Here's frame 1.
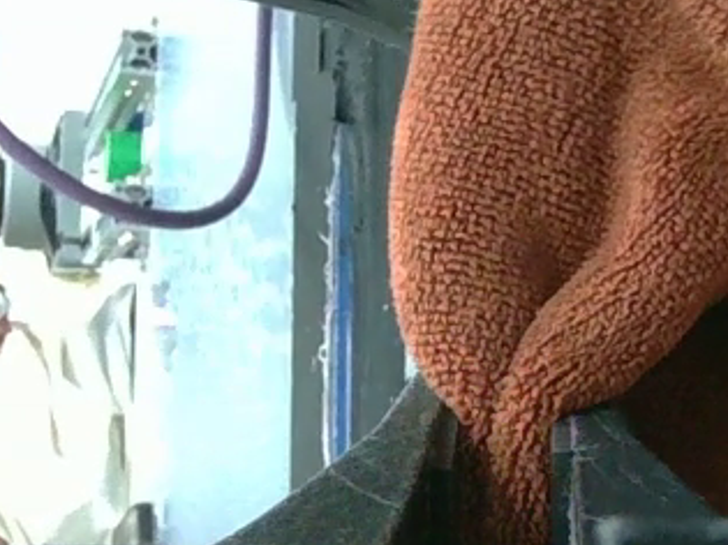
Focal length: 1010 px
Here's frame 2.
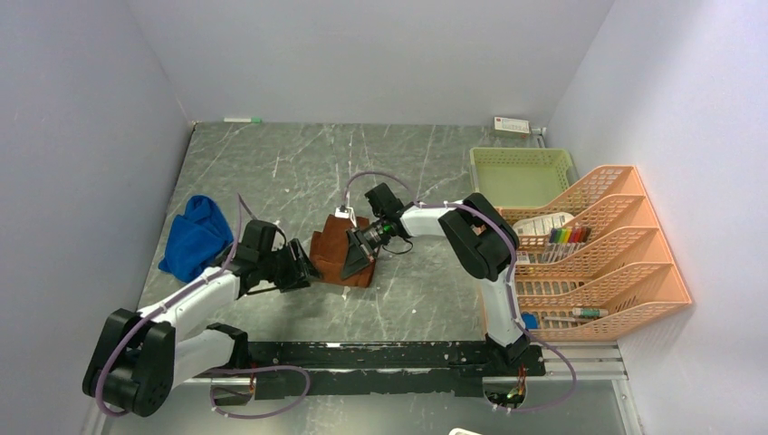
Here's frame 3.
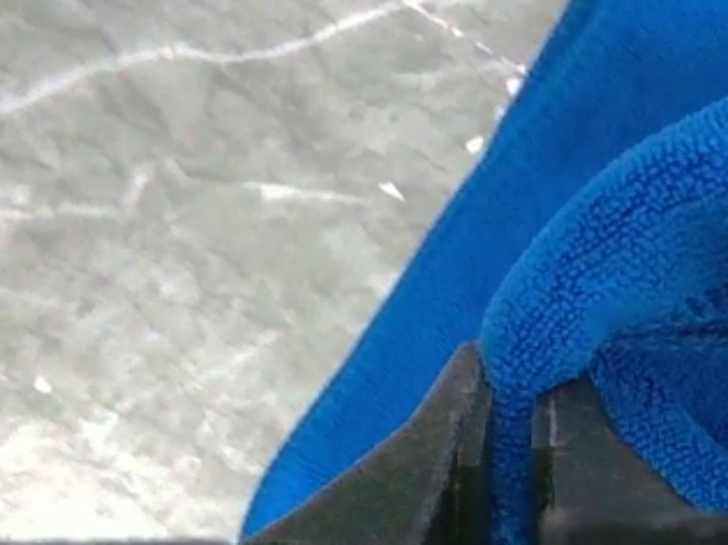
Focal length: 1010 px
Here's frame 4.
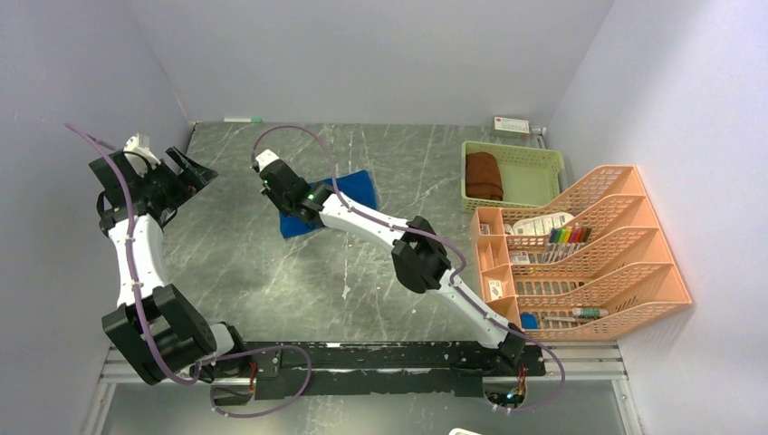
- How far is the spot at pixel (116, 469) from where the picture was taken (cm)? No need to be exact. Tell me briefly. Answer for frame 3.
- It's 23 cm away.
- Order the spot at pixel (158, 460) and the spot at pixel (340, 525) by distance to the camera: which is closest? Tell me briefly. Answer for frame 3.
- The spot at pixel (340, 525) is the nearer one.
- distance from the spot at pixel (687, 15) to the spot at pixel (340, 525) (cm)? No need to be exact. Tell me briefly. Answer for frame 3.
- Approximately 16 cm.
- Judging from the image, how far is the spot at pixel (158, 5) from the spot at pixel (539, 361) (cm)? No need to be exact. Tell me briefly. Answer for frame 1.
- About 75 cm apart.
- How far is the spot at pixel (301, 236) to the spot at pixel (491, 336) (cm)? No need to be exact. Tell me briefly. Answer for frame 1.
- My estimate is 29 cm.
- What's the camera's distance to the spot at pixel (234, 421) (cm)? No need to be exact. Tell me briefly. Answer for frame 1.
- It's 50 cm away.
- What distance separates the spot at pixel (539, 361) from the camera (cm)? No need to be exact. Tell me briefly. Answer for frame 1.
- Maybe 11 cm.
